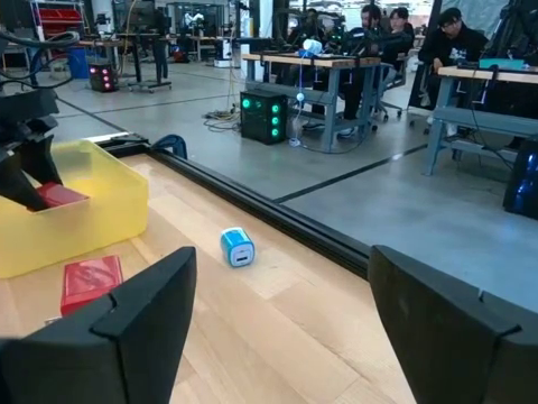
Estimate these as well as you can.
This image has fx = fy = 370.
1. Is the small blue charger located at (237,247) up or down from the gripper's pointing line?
down
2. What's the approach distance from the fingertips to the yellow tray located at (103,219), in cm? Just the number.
29.5
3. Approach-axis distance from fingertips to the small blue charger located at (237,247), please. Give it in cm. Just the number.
24.5
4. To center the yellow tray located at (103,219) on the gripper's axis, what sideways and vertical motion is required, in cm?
left: 18.7 and down: 11.5
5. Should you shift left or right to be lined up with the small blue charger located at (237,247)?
left
